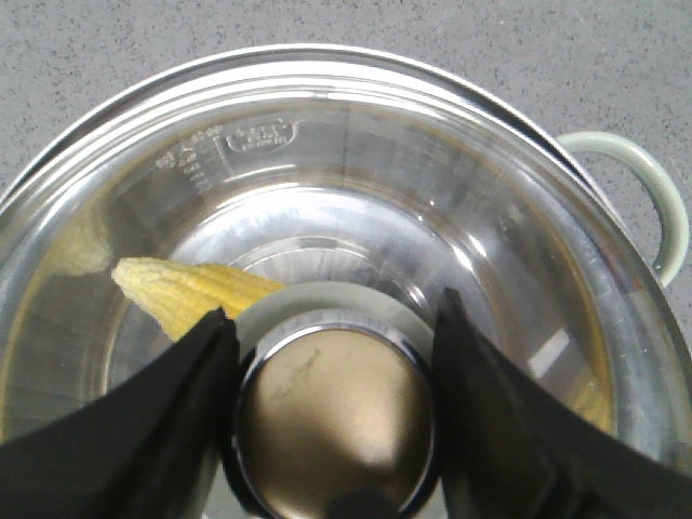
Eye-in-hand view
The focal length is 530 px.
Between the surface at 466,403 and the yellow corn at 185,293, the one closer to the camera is the surface at 466,403.
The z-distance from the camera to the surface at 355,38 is 36.6cm.
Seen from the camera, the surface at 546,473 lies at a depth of 6.9cm.
